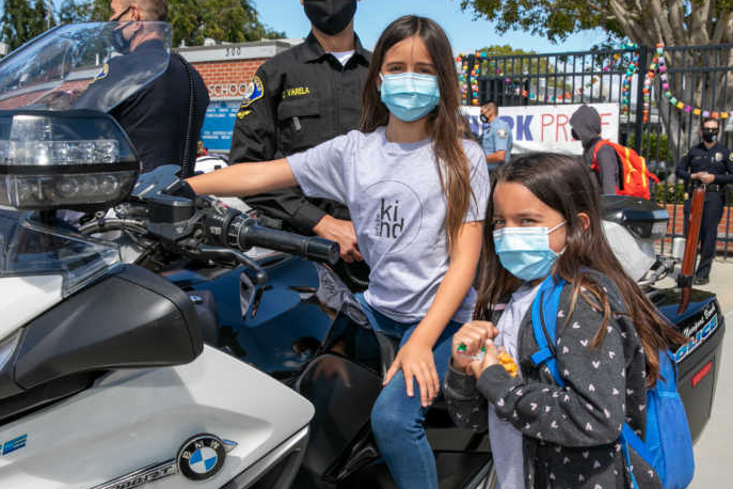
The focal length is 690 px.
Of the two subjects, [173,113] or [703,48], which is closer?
[173,113]

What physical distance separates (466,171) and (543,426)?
66 cm

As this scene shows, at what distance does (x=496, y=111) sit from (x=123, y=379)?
25.3 ft

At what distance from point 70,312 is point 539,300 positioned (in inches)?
36.5

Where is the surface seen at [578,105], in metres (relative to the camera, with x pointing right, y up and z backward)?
(2.71, 1.78, -8.68)

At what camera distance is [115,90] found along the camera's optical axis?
1.47m

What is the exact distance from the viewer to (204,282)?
1.67 meters

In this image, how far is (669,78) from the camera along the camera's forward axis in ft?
30.5

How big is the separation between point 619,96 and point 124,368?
881 cm

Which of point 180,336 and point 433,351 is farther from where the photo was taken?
point 433,351

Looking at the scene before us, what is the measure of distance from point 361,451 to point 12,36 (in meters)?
50.1

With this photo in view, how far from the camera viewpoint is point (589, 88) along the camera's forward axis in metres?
8.94

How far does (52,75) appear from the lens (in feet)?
4.99

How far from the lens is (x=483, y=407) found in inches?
62.9

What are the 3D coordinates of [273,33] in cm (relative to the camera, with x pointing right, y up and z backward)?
(-608, 1385, -4554)

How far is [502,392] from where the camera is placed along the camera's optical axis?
4.52ft

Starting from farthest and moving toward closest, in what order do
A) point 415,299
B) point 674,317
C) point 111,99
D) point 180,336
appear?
point 674,317, point 415,299, point 111,99, point 180,336

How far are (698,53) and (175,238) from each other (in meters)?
14.7

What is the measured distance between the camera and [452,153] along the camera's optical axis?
1756mm

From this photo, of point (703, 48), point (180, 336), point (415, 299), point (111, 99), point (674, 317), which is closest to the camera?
point (180, 336)

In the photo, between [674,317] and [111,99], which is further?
[674,317]

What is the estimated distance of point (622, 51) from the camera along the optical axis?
8669mm

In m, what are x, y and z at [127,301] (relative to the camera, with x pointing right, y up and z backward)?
(-0.35, -0.08, -1.04)
